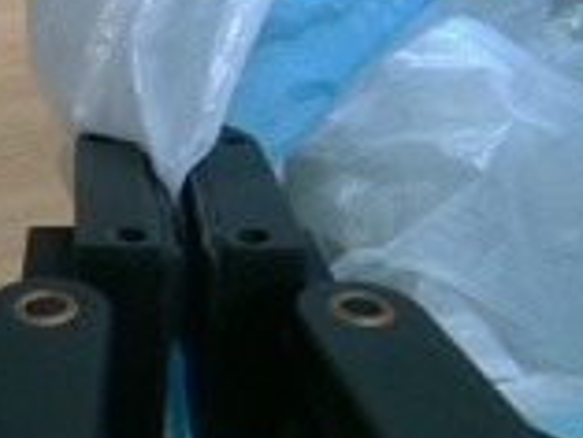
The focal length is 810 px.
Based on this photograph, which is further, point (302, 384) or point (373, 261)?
point (373, 261)

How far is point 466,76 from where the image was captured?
0.173 m

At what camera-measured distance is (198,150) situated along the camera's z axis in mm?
105

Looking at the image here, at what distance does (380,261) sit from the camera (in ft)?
0.556

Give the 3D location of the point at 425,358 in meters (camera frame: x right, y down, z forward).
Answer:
(0.011, 0.012, 0.074)

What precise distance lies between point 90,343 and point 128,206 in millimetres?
25

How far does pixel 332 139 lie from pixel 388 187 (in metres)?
0.016

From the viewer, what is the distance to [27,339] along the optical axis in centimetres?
6.9

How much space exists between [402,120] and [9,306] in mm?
110

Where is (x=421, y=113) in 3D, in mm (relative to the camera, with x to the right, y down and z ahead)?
(25, -21, 171)

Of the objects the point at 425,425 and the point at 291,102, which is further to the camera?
the point at 291,102

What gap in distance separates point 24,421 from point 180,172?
1.97 inches

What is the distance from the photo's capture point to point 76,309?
0.248ft

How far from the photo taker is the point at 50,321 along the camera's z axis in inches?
2.87

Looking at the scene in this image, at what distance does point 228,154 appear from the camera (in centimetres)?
10.9

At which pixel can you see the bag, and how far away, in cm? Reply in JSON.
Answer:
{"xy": [440, 139], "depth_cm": 17.2}

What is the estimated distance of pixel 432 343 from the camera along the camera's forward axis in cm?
7.6

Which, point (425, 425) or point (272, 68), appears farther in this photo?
point (272, 68)
